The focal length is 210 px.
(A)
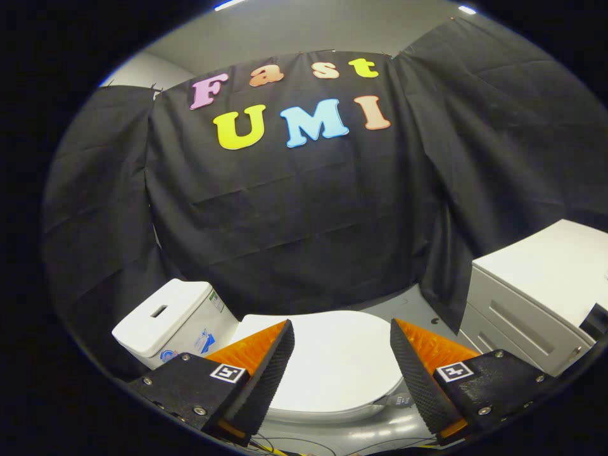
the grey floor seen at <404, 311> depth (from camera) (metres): 0.937
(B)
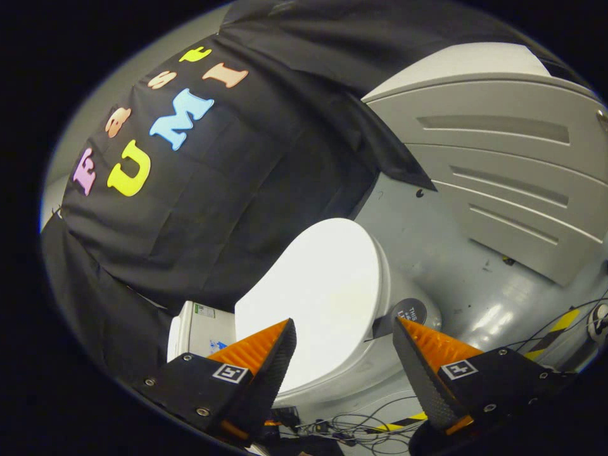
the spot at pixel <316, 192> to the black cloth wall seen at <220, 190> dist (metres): 0.518
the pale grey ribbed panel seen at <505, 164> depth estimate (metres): 0.158
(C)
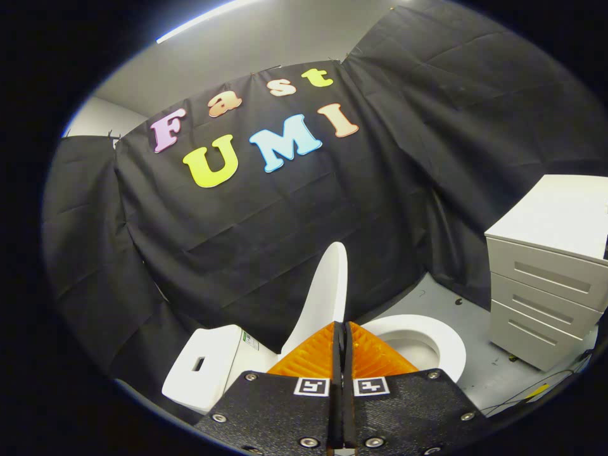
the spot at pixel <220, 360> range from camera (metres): 0.334
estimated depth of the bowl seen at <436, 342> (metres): 0.296
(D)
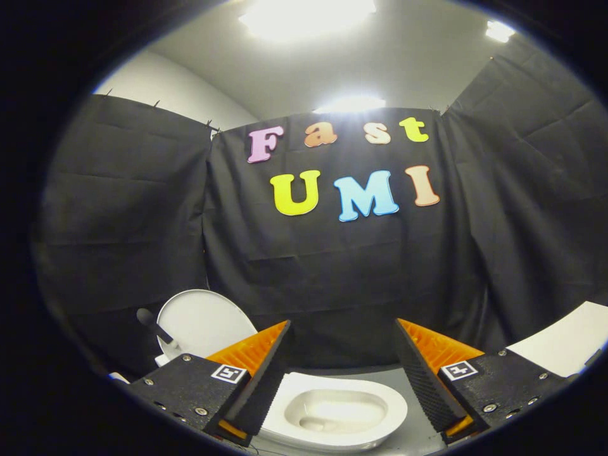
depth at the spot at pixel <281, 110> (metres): 3.103
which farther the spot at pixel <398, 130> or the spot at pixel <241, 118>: spot at pixel <241, 118>
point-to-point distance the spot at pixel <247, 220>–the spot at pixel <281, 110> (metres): 2.890
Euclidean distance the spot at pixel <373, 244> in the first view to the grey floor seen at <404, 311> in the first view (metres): 0.484
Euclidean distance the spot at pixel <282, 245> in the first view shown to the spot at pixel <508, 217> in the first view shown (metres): 1.160
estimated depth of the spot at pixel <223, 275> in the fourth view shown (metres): 1.239
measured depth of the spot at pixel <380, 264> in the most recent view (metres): 1.120
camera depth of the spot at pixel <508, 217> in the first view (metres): 0.578
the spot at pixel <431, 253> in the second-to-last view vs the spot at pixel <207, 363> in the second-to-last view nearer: spot at pixel <207, 363> in the second-to-last view
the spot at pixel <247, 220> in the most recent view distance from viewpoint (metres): 1.337
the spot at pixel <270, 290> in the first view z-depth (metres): 1.178
